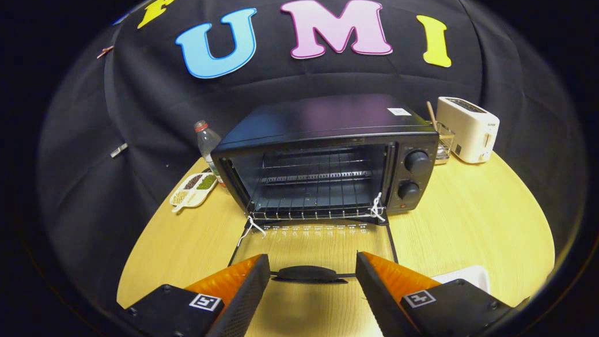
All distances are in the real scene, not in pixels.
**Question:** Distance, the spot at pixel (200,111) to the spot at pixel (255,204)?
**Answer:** 58.5cm

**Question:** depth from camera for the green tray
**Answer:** green tray not found

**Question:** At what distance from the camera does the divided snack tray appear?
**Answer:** 50.1cm

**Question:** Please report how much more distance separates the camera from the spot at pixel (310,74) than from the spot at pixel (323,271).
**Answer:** 34.6cm

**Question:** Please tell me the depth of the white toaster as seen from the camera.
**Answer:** 34.5cm

